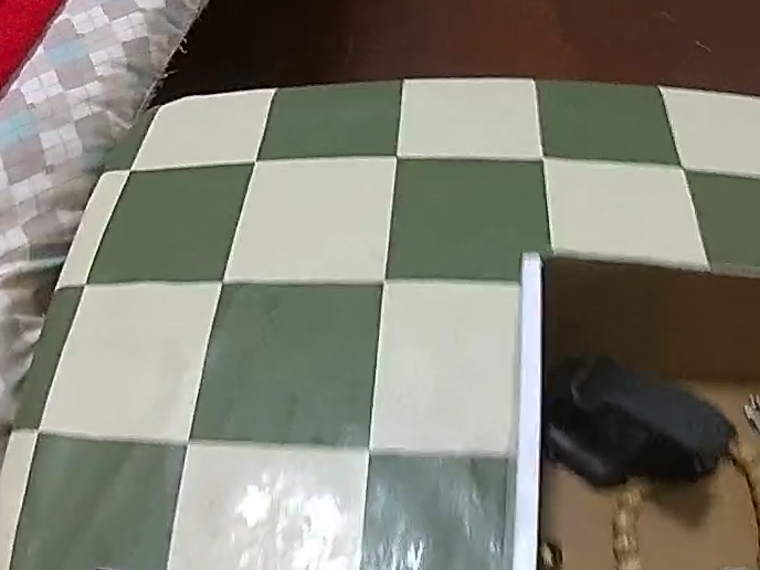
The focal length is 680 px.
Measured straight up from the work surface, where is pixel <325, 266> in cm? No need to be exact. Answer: approximately 0 centimetres
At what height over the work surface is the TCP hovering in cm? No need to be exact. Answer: approximately 11 centimetres
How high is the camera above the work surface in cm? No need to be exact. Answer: approximately 25 centimetres
